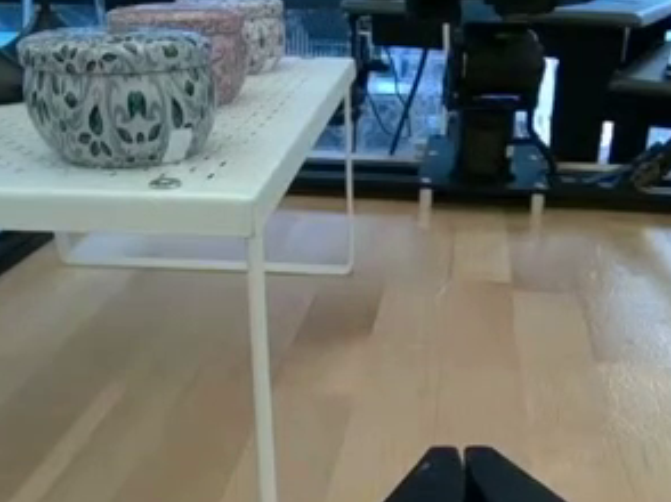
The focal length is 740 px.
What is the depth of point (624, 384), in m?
0.429
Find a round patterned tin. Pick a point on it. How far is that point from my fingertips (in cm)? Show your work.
Where the fingertips would meet: pixel (456, 479), depth ~ 11.0 cm
Round patterned tin: pixel (119, 87), depth ~ 22.6 cm
Forward = object depth - fingertip depth = 22.6 - 11.0 = 11.6 cm
Right of the fingertips ~ -9.2 cm
Down from the fingertips ~ -9.9 cm
Total distance = sqrt(forward**2 + right**2 + down**2) = sqrt(11.6**2 + (-9.2)**2 + (-9.9)**2) = 17.8 cm
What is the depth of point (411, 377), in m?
0.431
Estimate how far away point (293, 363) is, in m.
0.441
